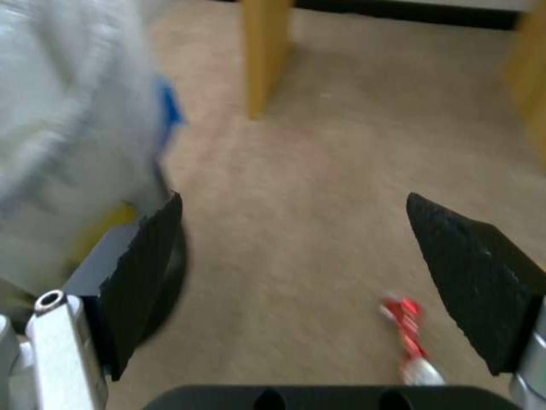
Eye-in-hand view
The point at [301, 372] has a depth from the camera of 38.0 centimeters.
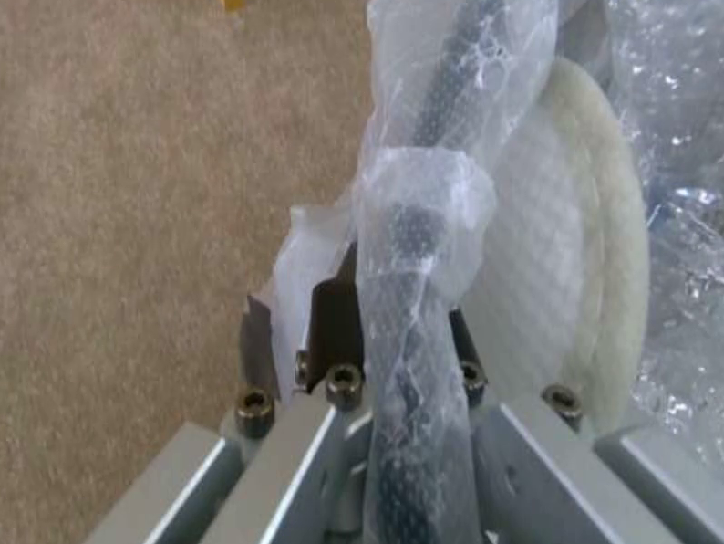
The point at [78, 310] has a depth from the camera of 36.6 centimeters.
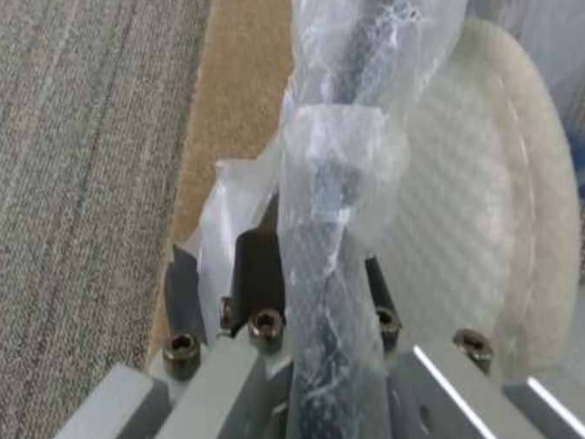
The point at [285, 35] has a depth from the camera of 56.7 centimeters.
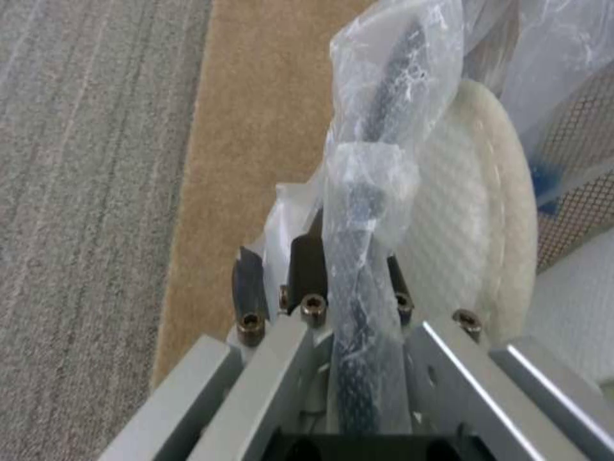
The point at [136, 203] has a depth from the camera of 42.1 centimeters.
